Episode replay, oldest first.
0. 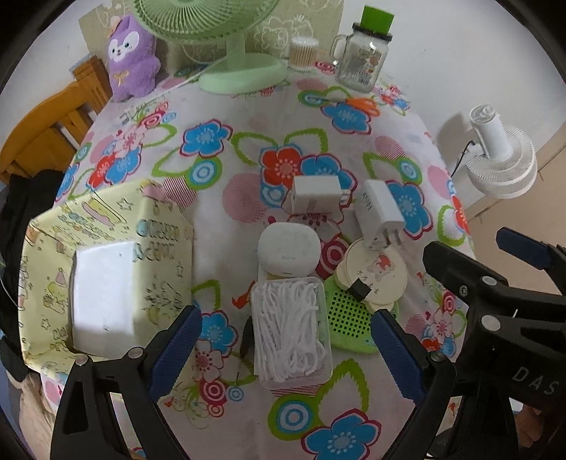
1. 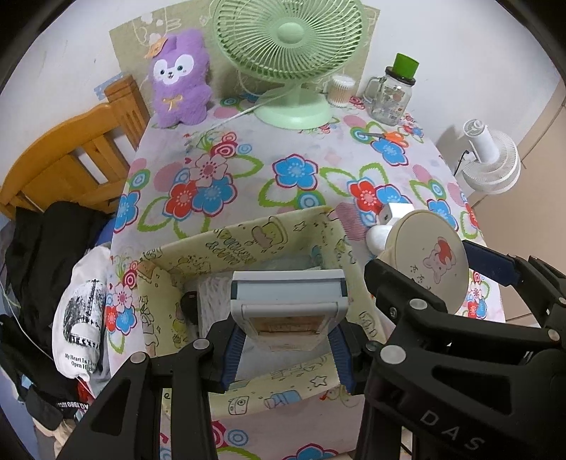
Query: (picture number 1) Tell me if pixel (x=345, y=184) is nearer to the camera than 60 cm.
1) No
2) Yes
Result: 2) Yes
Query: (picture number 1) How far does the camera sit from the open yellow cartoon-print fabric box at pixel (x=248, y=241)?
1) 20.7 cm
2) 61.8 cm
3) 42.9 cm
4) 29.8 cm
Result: 1) 20.7 cm
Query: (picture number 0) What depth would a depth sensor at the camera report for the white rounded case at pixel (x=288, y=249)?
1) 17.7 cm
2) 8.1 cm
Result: 1) 17.7 cm
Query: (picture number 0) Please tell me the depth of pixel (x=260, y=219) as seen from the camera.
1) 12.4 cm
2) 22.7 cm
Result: 2) 22.7 cm
